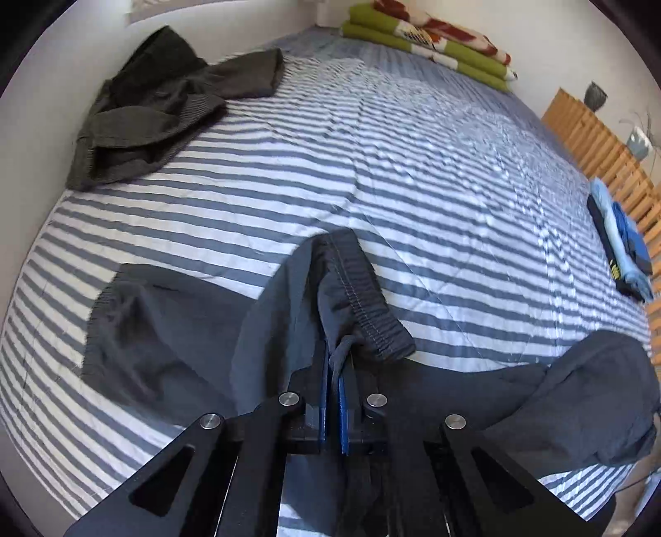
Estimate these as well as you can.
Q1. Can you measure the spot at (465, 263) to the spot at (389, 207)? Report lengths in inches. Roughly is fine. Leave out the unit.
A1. 4

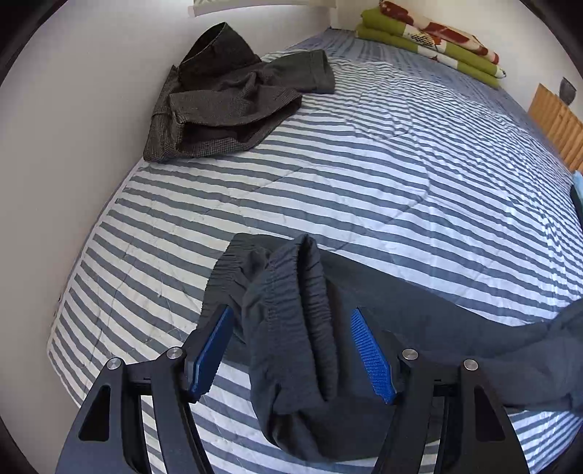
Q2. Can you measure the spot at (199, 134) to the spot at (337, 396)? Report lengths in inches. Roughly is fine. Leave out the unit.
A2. 13

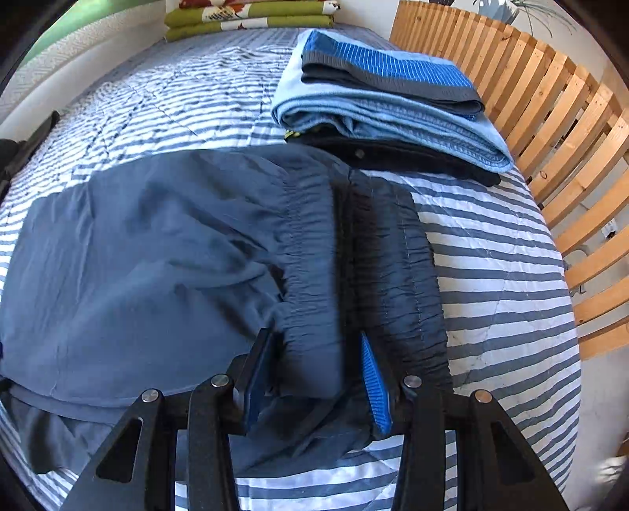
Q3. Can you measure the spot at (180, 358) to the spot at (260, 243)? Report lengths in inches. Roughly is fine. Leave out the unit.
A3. 3

